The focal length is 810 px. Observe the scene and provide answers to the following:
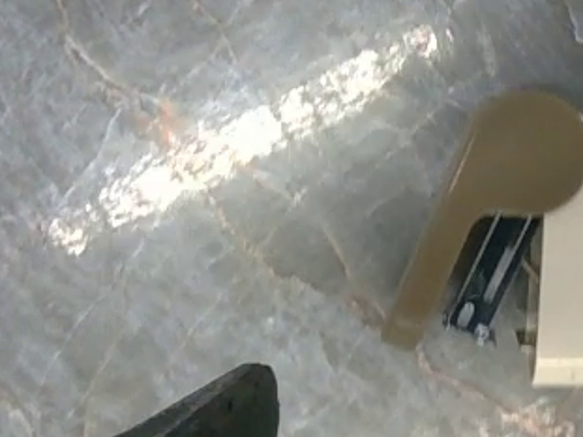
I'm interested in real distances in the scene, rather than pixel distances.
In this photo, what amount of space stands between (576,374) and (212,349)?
3.55 inches

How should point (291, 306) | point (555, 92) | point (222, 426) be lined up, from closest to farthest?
1. point (222, 426)
2. point (555, 92)
3. point (291, 306)

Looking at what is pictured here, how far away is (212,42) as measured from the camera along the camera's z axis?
0.654ft

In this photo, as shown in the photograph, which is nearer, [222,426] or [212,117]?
[222,426]

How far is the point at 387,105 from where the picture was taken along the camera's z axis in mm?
193

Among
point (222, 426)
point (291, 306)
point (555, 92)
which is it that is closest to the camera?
point (222, 426)

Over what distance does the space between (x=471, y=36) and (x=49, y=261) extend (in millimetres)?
114

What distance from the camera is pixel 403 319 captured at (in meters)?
0.178

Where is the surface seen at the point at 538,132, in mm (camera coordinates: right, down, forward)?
(50, -18, 161)

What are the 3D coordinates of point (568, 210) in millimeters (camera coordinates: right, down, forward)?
(58, -2, 163)

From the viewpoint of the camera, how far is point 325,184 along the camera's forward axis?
199mm

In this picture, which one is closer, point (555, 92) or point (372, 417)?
point (555, 92)

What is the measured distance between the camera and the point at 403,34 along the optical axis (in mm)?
190

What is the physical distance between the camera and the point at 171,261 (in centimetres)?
20.9

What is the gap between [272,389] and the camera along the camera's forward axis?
0.156 meters

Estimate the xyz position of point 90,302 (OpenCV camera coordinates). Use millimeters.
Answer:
(-47, 21, 215)

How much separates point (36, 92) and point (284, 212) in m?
0.062

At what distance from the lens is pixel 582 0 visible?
7.09 inches

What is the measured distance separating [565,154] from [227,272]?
0.088 m

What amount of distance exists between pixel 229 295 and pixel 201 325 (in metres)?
0.011

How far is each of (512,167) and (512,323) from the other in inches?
1.90

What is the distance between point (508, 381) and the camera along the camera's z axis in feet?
0.645

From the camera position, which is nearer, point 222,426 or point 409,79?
point 222,426
